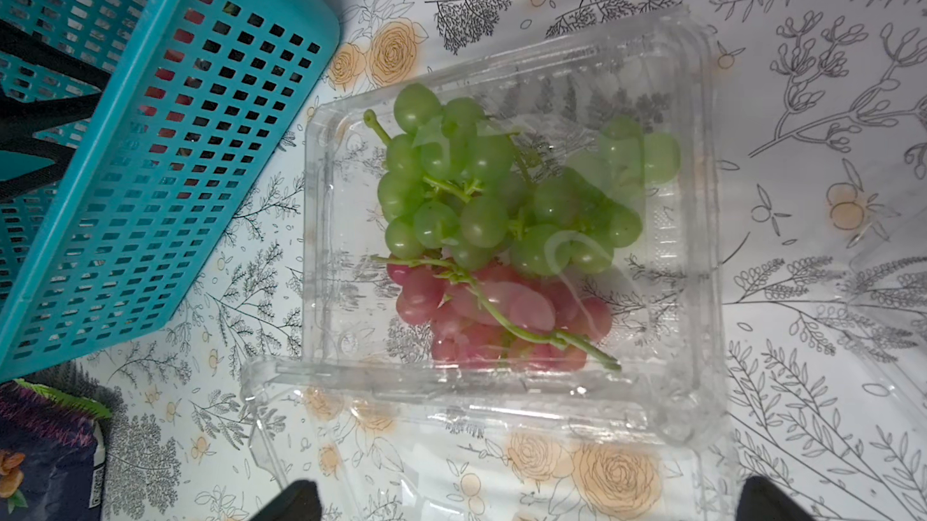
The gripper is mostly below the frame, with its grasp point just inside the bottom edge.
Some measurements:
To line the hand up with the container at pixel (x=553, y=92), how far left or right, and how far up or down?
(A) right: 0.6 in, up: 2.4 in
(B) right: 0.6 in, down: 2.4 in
(A) right: 0.6 in, up: 2.4 in
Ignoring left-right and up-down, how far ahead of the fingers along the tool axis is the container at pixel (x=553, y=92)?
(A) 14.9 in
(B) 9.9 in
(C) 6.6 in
(C) 6.6 in
